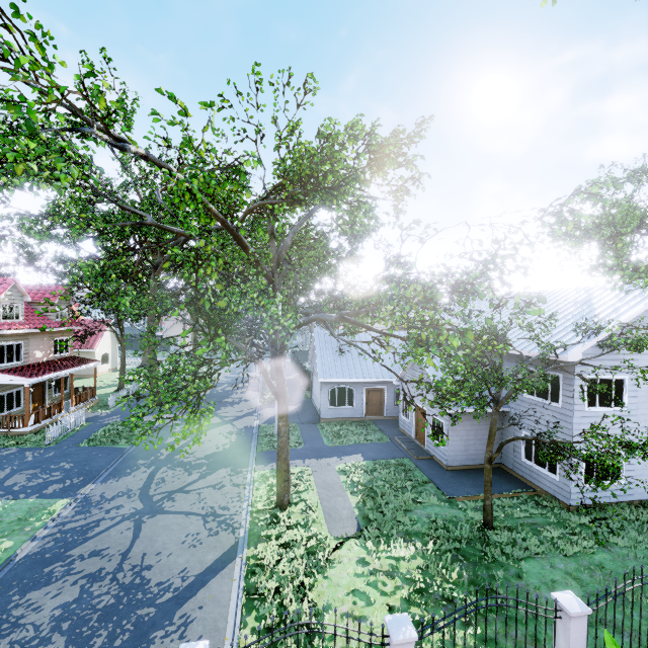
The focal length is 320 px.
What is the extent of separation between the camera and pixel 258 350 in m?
11.2

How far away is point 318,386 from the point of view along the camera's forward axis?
25328mm

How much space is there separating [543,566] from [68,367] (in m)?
28.6

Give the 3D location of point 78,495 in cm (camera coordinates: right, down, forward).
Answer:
(-1024, 715, 1351)

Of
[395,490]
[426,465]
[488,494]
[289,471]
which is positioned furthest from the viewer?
[426,465]

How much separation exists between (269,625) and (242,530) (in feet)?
13.1

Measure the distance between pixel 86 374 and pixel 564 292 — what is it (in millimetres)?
45731

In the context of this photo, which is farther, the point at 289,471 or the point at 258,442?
the point at 258,442

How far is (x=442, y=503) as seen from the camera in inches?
512

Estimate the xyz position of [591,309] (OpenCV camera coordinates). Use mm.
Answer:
(12082, -662, 14617)

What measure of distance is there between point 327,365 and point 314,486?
33.2 ft

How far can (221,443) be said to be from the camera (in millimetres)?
19391

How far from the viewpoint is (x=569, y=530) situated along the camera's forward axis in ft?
37.9

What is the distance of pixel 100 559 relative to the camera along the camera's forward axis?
10.1 metres

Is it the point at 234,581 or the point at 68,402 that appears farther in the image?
the point at 68,402

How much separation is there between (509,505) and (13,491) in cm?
2047

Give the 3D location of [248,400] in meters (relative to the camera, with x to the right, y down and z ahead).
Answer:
(-6.91, 7.00, 29.67)

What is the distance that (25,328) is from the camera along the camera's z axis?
20734 mm

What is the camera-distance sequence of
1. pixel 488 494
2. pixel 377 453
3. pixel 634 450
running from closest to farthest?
1. pixel 634 450
2. pixel 488 494
3. pixel 377 453

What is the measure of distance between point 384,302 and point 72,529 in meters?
13.8

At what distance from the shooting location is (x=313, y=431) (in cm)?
2147

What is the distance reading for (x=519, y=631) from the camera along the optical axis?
25.3ft

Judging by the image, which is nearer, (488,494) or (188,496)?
(488,494)
